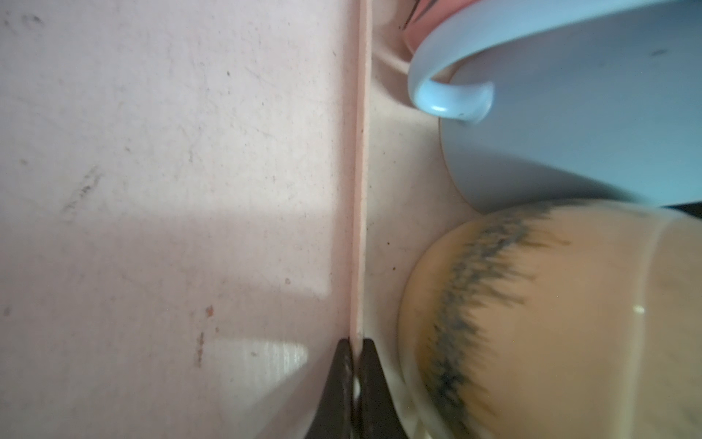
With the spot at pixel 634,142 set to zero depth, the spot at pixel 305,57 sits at 1.3 inches.
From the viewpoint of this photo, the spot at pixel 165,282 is 3.0 inches away.
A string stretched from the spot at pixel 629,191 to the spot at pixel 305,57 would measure 4.3 inches.
